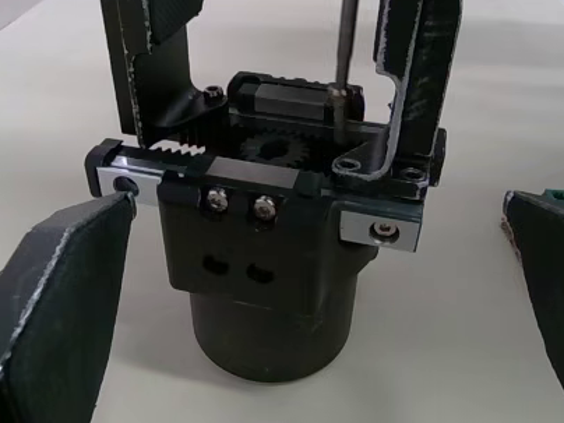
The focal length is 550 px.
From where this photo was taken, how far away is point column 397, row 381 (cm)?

around 15.1 centimetres

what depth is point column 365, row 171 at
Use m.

around 0.112 metres

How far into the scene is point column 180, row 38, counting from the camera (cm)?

around 12.1 centimetres

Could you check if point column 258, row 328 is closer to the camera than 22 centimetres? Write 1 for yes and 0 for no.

1

